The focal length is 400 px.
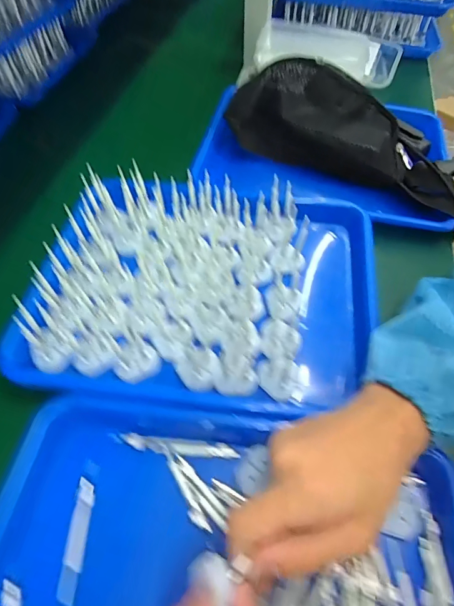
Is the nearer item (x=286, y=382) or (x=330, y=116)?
(x=286, y=382)

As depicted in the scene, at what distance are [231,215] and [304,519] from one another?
0.991 feet

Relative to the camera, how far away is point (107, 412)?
0.347 meters

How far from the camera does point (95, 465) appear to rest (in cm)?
34.3

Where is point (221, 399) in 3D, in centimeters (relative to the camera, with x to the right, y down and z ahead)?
(-0.3, 7.6, 34.3)

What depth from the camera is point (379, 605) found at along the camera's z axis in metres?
0.291

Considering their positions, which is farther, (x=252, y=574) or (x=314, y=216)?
(x=314, y=216)

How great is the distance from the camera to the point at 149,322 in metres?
0.392

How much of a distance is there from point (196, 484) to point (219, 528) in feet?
0.110

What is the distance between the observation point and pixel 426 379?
0.286 metres

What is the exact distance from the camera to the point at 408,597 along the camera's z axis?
0.960 feet

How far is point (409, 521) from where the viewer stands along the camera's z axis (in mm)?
313

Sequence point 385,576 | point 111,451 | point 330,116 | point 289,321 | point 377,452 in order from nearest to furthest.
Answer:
point 377,452
point 385,576
point 111,451
point 289,321
point 330,116

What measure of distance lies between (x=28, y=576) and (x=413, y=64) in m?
0.877

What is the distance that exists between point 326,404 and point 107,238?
0.286 metres

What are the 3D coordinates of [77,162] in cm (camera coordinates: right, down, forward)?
(-34.2, -32.8, 90.3)

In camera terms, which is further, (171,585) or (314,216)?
(314,216)

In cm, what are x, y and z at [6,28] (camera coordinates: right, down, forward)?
(-32.9, -41.1, 56.5)

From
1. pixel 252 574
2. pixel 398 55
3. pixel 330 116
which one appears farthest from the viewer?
pixel 398 55

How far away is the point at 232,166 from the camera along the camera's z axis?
0.544 m

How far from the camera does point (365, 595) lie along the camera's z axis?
290 mm

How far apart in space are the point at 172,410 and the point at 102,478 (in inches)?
2.83

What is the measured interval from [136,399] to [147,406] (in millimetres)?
11
